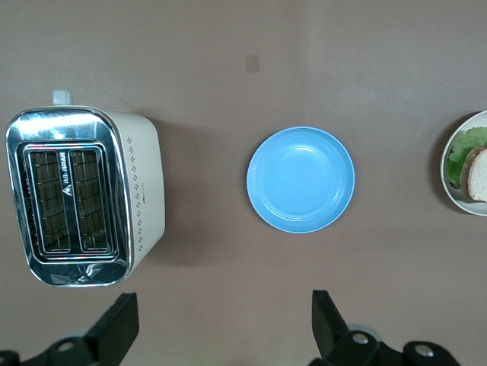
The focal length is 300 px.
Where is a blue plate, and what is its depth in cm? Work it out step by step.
Pixel: (301, 173)
Edges: (246, 179), (354, 179)
Apparent size = 354 − 246 = 108 px
Real size ≈ 19.8 cm
Distance = focal length × real size / apparent size = 300 × 19.8 / 108 = 55.0 cm
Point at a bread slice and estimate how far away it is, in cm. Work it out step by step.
Pixel: (474, 171)
Edges: (473, 149), (473, 199)
Apparent size = 199 − 149 = 50 px
Real size ≈ 8.8 cm
Distance = focal length × real size / apparent size = 300 × 8.8 / 50 = 52.8 cm
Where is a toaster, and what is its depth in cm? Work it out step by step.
Pixel: (85, 164)
Edges: (78, 106), (100, 285)
Apparent size = √((100 − 78)² + (285 − 106)²) = 180 px
Real size ≈ 24.3 cm
Distance = focal length × real size / apparent size = 300 × 24.3 / 180 = 40.5 cm
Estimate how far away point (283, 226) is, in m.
0.564
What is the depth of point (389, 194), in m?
0.567
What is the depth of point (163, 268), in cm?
59.9
